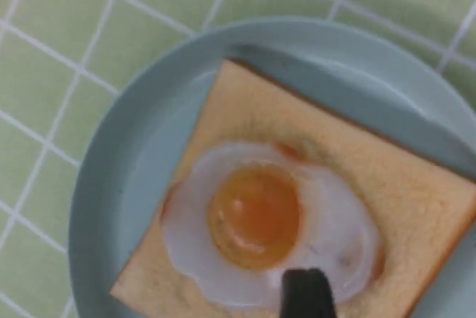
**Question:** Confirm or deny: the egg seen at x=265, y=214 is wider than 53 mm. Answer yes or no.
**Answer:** yes

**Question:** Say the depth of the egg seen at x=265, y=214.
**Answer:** 257 mm

